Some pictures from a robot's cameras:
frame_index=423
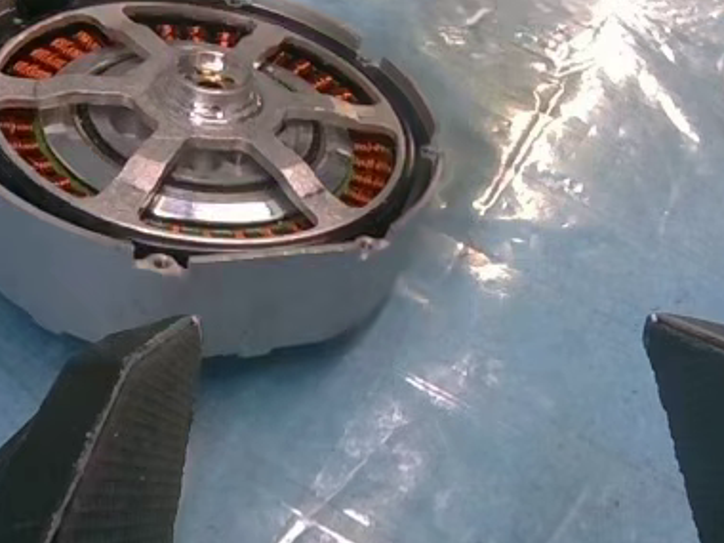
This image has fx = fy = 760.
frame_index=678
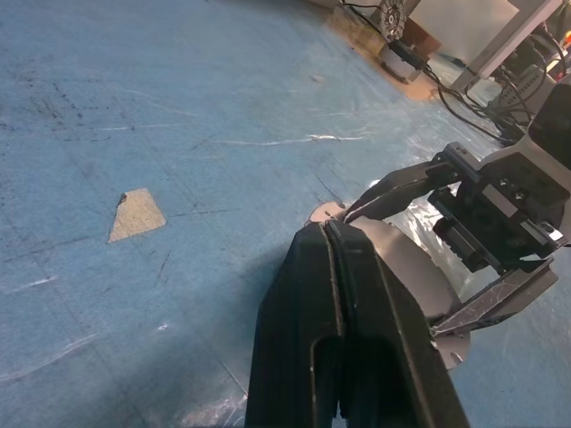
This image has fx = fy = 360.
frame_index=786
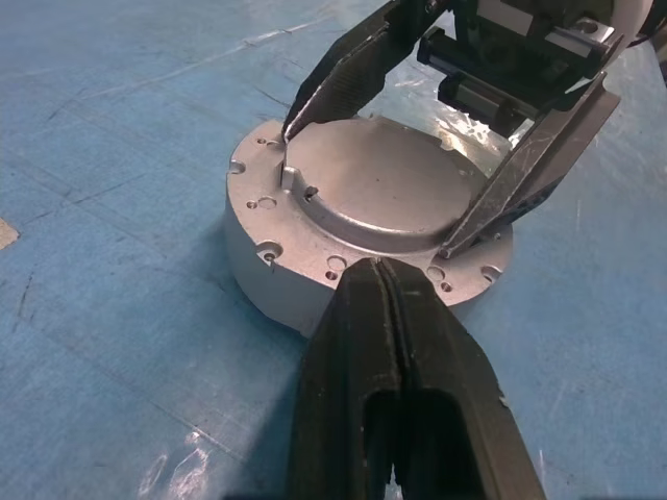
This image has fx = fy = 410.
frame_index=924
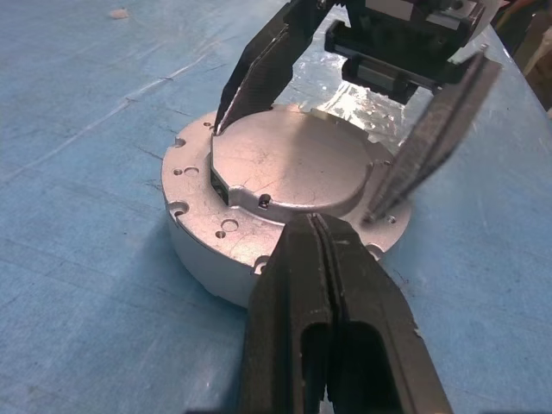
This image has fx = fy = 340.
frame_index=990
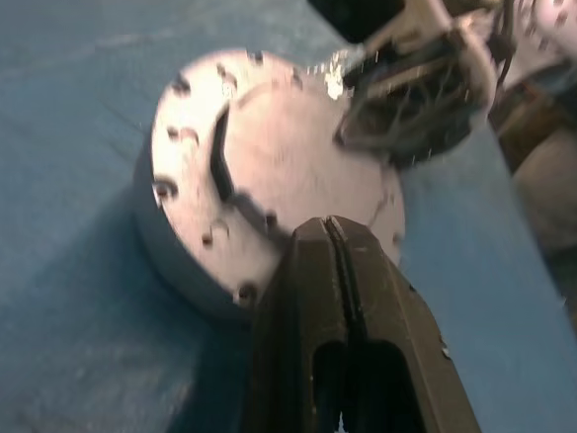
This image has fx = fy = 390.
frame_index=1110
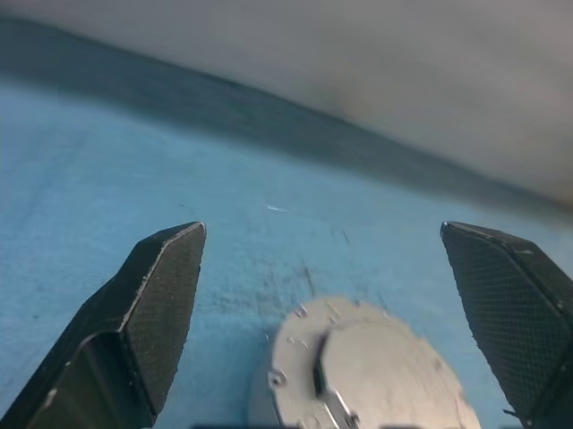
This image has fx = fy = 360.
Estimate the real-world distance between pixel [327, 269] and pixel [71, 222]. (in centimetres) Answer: 17.4
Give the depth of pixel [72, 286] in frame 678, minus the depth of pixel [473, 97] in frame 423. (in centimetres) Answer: -10.7
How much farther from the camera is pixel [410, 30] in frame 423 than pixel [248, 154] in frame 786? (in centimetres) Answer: 12.8
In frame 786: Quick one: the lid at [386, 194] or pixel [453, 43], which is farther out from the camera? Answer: pixel [453, 43]
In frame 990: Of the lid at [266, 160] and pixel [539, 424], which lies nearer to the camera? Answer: lid at [266, 160]
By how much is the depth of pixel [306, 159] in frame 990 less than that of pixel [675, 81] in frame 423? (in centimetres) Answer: 16.0
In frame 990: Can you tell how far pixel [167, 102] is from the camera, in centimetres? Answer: 10.8
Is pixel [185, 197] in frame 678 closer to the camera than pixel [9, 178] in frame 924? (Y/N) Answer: N.
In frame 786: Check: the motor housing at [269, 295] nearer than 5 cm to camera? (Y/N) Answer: N.
